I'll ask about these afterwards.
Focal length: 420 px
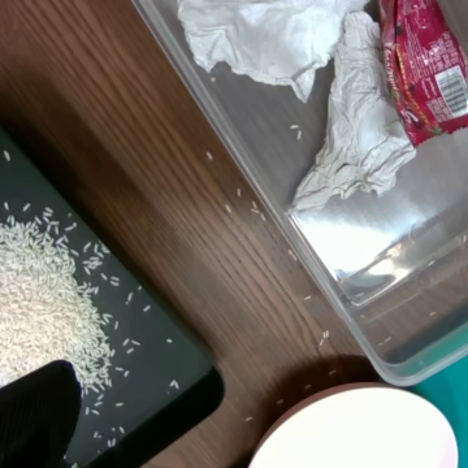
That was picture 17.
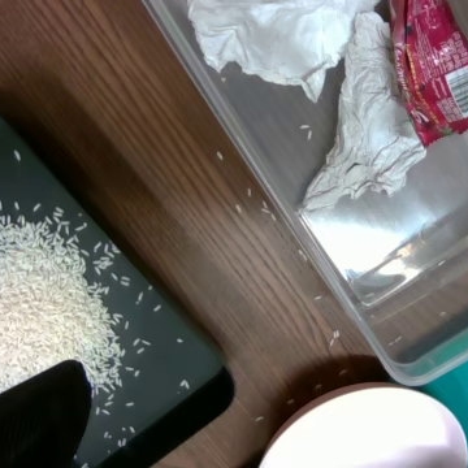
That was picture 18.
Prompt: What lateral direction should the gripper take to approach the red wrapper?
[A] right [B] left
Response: A

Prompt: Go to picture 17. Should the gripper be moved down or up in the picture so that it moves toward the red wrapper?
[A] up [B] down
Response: A

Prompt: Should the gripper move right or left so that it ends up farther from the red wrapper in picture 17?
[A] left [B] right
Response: A

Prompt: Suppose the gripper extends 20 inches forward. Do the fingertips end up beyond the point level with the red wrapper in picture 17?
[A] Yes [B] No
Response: A

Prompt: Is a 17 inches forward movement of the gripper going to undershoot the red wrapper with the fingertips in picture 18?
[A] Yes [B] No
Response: B

